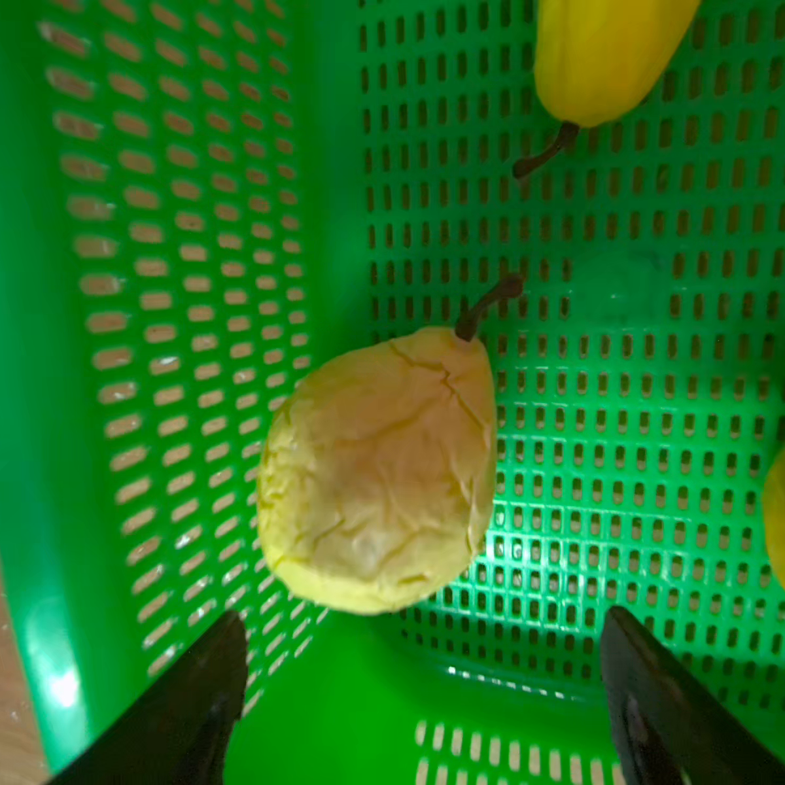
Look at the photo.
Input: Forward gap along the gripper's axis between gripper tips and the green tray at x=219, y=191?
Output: 6.6 centimeters.
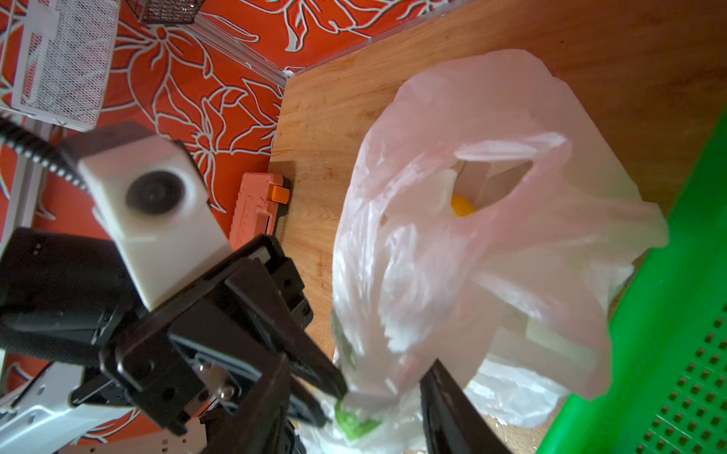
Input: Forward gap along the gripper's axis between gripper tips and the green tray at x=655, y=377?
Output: 6.4 centimeters.
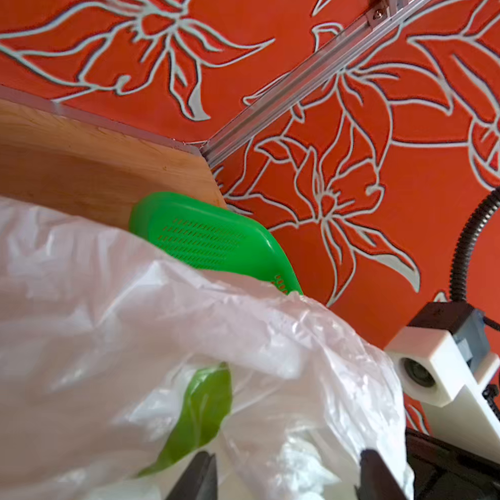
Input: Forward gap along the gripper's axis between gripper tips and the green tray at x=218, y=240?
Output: 31.8 centimeters.
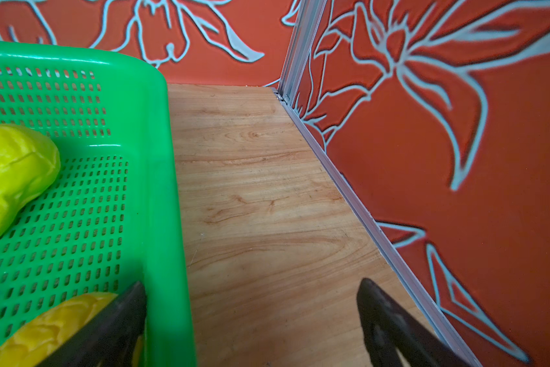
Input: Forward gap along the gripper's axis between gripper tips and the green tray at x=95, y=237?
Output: 8.1 centimeters.
